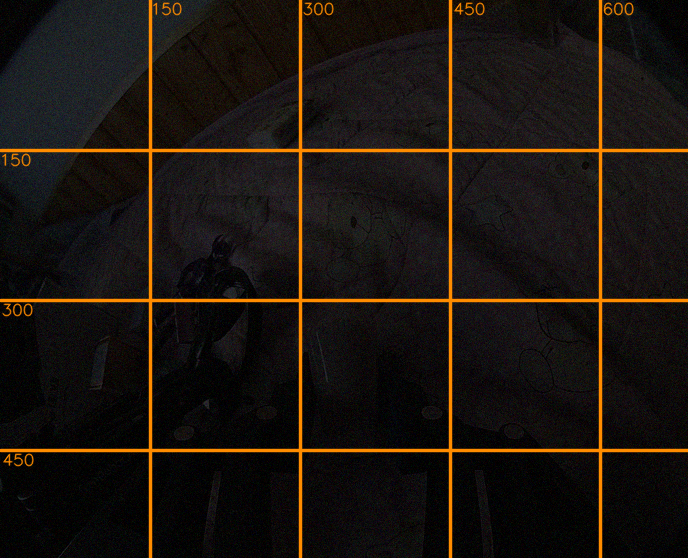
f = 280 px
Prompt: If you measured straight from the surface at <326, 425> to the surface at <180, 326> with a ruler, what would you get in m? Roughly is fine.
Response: 0.13m

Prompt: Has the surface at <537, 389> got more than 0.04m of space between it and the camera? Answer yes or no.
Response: yes

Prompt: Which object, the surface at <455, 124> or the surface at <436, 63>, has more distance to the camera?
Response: the surface at <436, 63>

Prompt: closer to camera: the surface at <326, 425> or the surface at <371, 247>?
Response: the surface at <326, 425>

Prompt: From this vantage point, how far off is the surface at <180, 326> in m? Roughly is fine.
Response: 0.17m

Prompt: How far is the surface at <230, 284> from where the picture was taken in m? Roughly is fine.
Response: 0.16m

